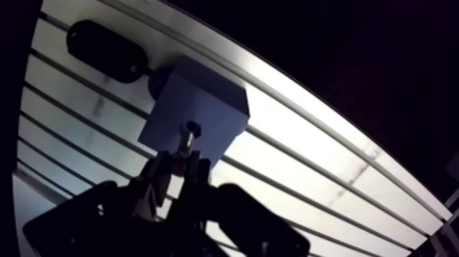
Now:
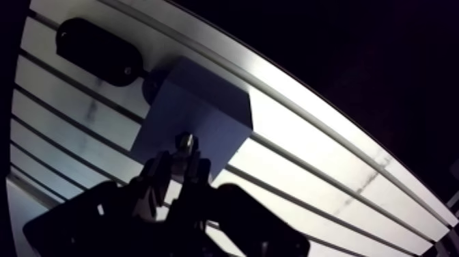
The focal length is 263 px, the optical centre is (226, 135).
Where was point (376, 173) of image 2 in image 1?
[366, 165]
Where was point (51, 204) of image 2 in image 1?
[56, 198]
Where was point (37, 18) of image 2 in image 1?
[47, 19]
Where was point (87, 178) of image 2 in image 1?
[92, 171]
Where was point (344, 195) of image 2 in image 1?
[337, 187]
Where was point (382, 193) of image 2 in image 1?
[373, 185]
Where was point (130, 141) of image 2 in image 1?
[135, 135]
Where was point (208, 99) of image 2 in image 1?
[208, 93]
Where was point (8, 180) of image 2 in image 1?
[14, 175]
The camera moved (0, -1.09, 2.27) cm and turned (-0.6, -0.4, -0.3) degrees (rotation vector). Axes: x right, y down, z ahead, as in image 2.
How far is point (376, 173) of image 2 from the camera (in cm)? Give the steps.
Same point in image 1: (366, 165)
Lens distortion: too large to triangulate
Depth by eye: about 30.1 cm
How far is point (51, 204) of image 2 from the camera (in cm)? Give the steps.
Same point in image 1: (56, 198)
Lens distortion: too large to triangulate
Depth by eye: about 34.7 cm
